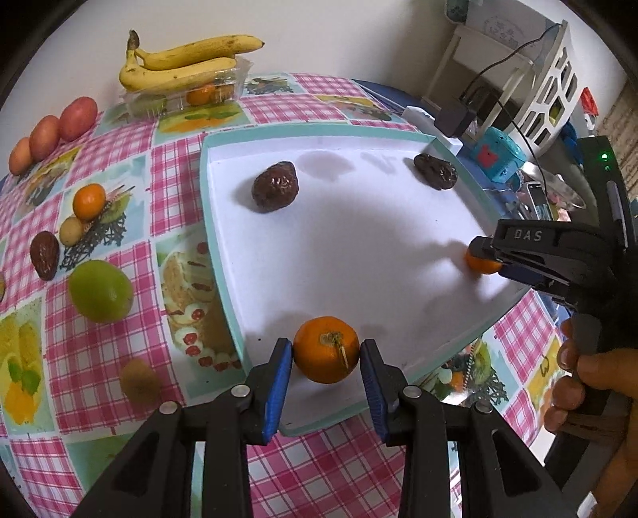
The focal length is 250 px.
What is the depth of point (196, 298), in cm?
13.9
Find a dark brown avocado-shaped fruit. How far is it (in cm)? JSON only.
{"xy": [275, 187], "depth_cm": 15.4}
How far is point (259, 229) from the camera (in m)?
0.166
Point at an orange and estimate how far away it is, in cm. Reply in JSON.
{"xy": [324, 344], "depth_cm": 10.7}
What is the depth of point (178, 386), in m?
0.113
